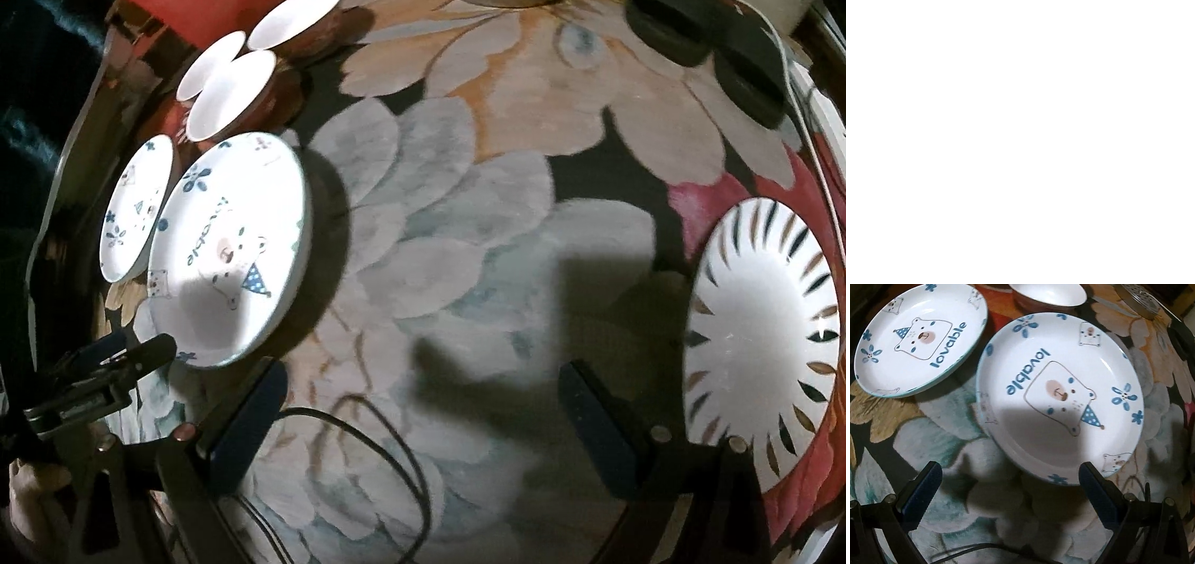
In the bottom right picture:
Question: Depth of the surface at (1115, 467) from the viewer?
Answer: 13.8 cm

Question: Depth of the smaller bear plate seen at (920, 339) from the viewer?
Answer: 15.9 cm

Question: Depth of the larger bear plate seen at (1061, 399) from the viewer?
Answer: 17.2 cm

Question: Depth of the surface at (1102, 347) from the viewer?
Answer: 17.5 cm

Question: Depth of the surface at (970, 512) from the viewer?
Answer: 14.5 cm

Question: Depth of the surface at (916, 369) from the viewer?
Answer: 15.2 cm

